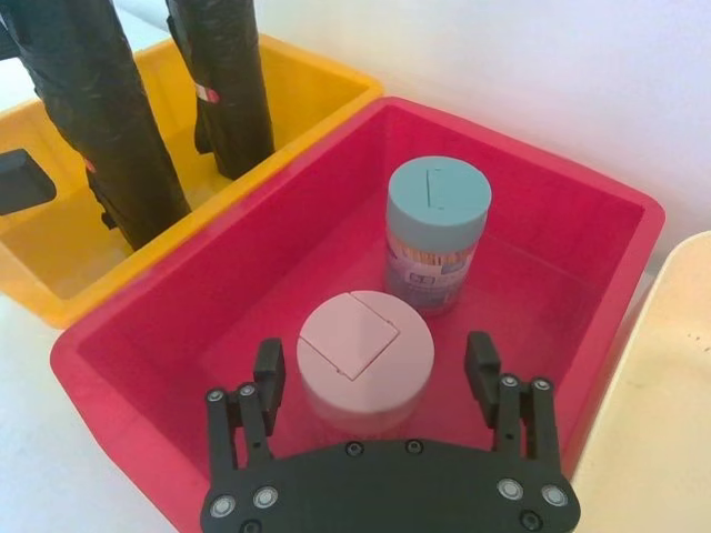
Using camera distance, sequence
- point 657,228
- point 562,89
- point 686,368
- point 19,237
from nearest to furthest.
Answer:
point 657,228
point 686,368
point 562,89
point 19,237

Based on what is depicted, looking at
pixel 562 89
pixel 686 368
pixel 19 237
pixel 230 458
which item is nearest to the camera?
pixel 230 458

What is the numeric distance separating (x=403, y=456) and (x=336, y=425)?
54mm

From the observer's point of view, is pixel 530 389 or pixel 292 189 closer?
pixel 530 389

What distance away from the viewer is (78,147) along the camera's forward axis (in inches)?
8.56

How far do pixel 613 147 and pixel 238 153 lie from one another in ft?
0.817

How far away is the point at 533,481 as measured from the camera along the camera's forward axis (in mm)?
104

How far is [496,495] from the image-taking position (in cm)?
10.1

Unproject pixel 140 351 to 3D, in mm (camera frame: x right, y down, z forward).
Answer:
(-101, 40, 202)

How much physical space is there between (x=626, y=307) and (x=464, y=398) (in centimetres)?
9.3

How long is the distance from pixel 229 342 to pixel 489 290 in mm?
159

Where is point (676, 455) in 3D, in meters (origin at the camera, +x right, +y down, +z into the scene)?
(0.156, 0.093, 0.212)

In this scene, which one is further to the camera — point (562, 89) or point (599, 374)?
point (562, 89)

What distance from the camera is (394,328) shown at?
159mm

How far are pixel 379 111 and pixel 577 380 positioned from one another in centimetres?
19.4

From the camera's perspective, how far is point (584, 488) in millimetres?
203

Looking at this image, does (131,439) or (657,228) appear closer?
(131,439)

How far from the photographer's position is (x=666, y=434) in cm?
21.7

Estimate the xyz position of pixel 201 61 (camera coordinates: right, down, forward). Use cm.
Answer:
(-9.3, -12.2, 25.8)

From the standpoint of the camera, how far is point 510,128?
309 millimetres

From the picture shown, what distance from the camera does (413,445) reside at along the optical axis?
115mm

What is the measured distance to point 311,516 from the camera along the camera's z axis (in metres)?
0.098

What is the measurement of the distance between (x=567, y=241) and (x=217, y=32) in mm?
236
